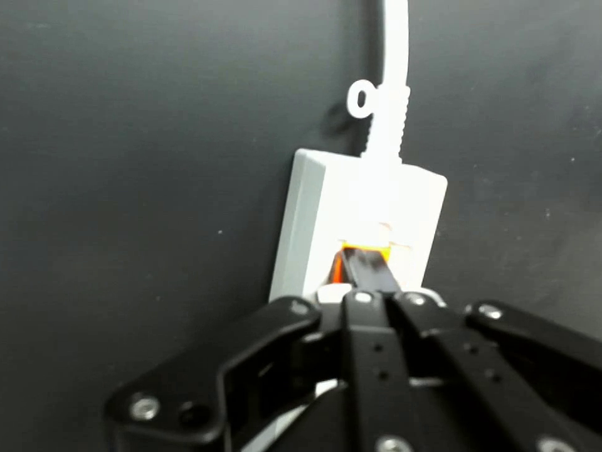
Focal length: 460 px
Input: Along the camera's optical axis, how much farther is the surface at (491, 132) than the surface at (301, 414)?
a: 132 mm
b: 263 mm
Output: a
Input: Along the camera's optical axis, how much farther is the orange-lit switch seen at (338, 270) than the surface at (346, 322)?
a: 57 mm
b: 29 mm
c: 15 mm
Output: a
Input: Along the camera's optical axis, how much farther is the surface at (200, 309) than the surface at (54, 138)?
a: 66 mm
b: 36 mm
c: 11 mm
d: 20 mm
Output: b
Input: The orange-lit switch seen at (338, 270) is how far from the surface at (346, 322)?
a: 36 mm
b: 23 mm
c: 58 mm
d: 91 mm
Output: c
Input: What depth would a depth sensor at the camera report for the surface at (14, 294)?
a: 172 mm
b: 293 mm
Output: a
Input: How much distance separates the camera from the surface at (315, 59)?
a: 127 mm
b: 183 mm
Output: b
